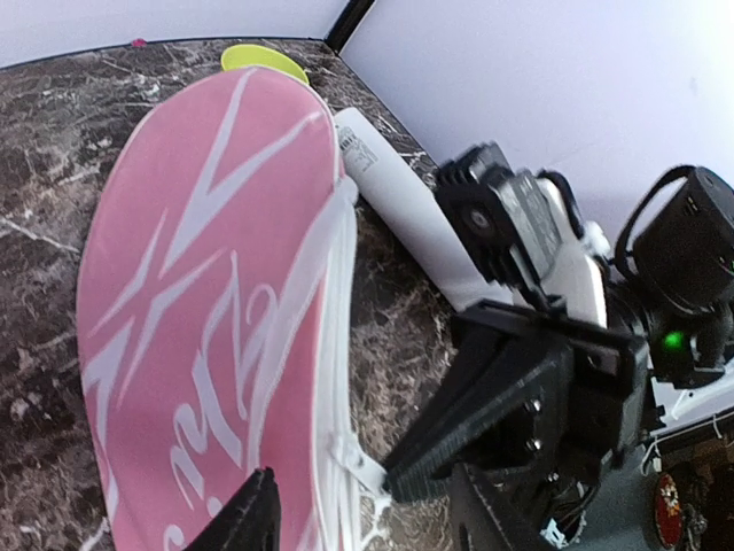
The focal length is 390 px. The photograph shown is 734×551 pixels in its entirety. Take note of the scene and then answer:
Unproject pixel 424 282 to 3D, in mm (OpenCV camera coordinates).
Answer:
(78, 7, 453)

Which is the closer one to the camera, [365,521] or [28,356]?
[28,356]

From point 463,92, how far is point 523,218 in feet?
1.871

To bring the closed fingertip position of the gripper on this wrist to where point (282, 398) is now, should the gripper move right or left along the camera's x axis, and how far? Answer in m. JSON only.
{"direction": "left", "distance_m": 0.030}

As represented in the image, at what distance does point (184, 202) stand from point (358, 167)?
272 mm

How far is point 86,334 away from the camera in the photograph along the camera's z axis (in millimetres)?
218

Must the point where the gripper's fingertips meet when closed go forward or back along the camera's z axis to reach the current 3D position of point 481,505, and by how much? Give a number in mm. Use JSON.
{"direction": "back", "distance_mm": 24}

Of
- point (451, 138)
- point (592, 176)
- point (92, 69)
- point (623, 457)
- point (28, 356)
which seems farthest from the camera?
point (451, 138)

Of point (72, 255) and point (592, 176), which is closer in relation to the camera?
point (72, 255)

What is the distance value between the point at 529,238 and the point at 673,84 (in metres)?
0.525

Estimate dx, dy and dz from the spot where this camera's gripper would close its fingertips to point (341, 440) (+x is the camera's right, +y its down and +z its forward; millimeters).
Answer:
(-8, 3, 38)

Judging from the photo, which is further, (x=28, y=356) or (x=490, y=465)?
(x=28, y=356)

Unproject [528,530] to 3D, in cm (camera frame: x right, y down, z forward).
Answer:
(3.2, 4.8, 5.9)

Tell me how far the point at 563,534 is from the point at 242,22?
2.842ft

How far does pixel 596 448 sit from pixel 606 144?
20.43 inches

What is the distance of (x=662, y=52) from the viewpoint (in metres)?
0.372

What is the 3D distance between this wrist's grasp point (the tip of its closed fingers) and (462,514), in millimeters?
26

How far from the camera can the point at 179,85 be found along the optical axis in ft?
1.327

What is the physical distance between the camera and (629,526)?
1.450 ft

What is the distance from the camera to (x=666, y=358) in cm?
19.5

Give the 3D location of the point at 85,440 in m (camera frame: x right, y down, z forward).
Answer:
(-0.184, 0.110, 0.207)

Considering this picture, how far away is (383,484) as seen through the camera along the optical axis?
5.21 inches

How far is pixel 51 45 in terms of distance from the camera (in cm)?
32.6

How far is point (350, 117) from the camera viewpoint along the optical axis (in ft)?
1.411

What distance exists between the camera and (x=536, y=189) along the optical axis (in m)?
0.128

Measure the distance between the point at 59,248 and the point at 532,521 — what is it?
0.545 m

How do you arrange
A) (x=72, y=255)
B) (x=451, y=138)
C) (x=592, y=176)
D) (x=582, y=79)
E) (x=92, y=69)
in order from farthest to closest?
(x=451, y=138), (x=592, y=176), (x=582, y=79), (x=92, y=69), (x=72, y=255)
